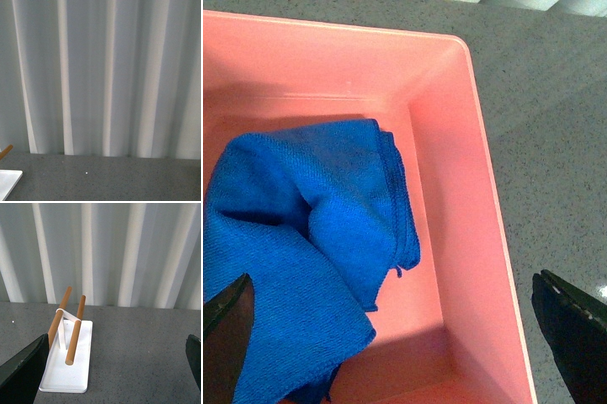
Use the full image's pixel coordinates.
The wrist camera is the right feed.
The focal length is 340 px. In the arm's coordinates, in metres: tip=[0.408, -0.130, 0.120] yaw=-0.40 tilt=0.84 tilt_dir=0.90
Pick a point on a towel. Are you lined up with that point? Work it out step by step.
Towel: pixel (304, 252)
Where the gripper would land if lowered vertically: (302, 292)
Error right in the image ≈ -0.002 m
Error up in the image ≈ 0.030 m
Image right, in the arm's axes = (cos(yaw), sin(yaw)) = (cos(-0.40), sin(-0.40)) = (0.921, -0.389)
Image up, in the arm's axes = (-sin(yaw), cos(yaw)) = (0.389, 0.921)
Move = error right · image right + error up · image up = -0.002 · (0.921, -0.389) + 0.030 · (0.389, 0.921) = (0.010, 0.028) m
New position = tip + move = (0.408, -0.130) + (0.010, 0.028) = (0.418, -0.102) m
Length of the move = √(0.010² + 0.028²) = 0.030 m
Lined up (within 0.02 m)? 0.030 ≥ 0.02, so no
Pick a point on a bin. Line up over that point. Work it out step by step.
Bin: pixel (459, 193)
Where the gripper would land if lowered vertically: (302, 292)
Error right in the image ≈ 0.142 m
Error up in the image ≈ 0.094 m
Image right, in the arm's axes = (cos(yaw), sin(yaw)) = (cos(-0.40), sin(-0.40)) = (0.921, -0.389)
Image up, in the arm's axes = (-sin(yaw), cos(yaw)) = (0.389, 0.921)
Move = error right · image right + error up · image up = 0.142 · (0.921, -0.389) + 0.094 · (0.389, 0.921) = (0.167, 0.031) m
New position = tip + move = (0.408, -0.130) + (0.167, 0.031) = (0.575, -0.099) m
Length of the move = √(0.167² + 0.031²) = 0.170 m
Lined up before moving (within 0.02 m)? 0.170 ≥ 0.02, so no
